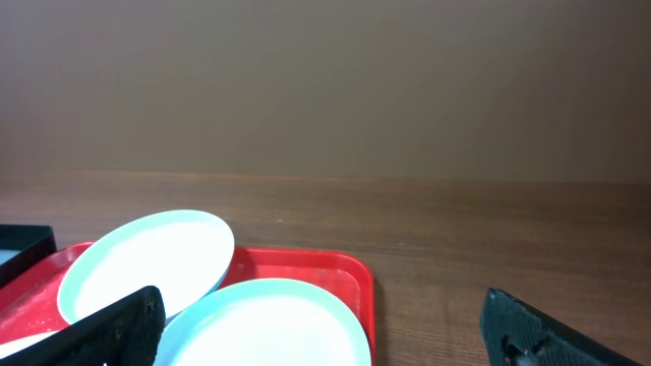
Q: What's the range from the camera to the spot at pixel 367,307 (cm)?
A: 32.4 centimetres
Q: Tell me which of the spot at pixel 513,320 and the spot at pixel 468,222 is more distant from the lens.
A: The spot at pixel 468,222
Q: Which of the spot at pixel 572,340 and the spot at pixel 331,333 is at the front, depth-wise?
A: The spot at pixel 572,340
